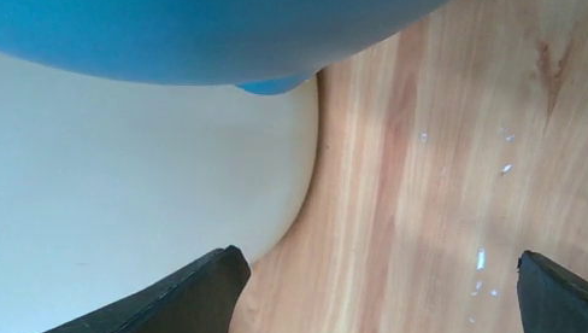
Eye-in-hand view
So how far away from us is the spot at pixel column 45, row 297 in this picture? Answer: About 7.6 inches from the camera.
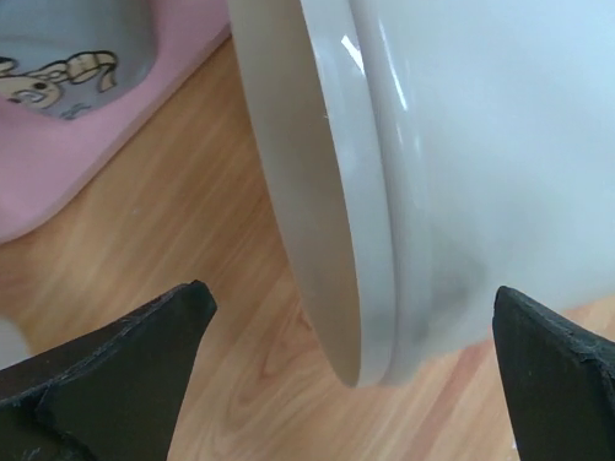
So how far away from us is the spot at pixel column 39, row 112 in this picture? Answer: About 11.9 inches from the camera.
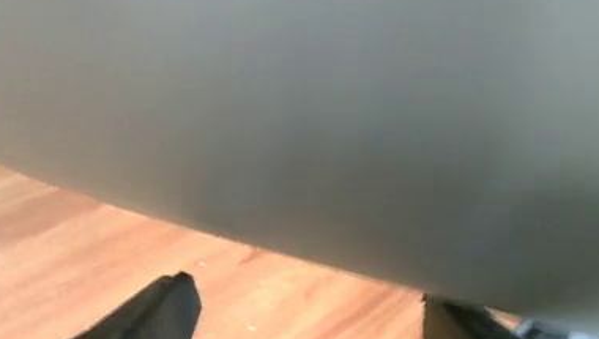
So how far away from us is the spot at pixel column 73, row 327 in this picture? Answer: About 11.4 inches from the camera.
